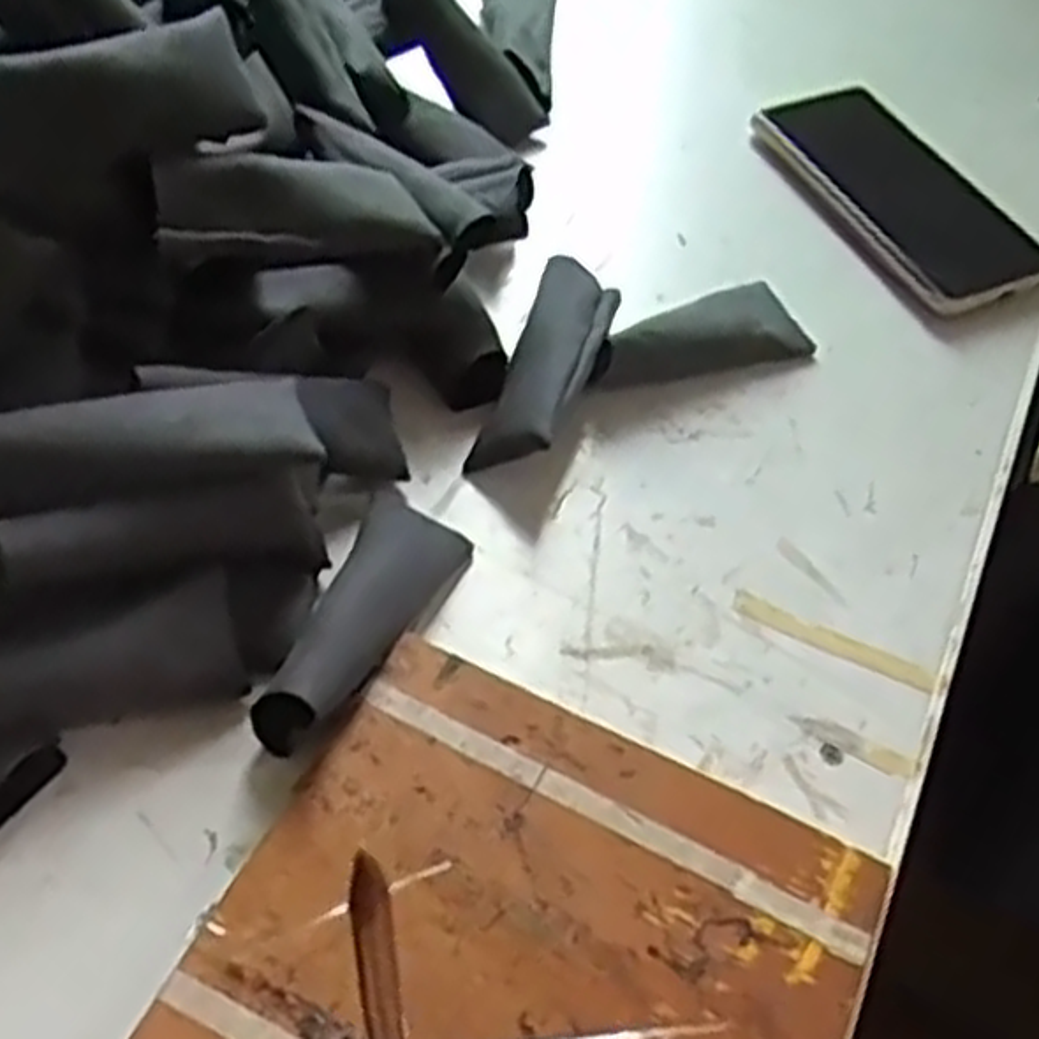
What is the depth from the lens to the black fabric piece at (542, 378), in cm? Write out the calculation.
Opposite edges: (572, 258), (484, 469)
Real size across the view ≈ 9.3 cm
Size in the image = √((572 - 484)² + (469 - 258)²) = 229 px
Focal length ≈ 1210 px
Depth = focal length · real size / size in the image = 1210 · 9.3 / 229 = 49.1 cm
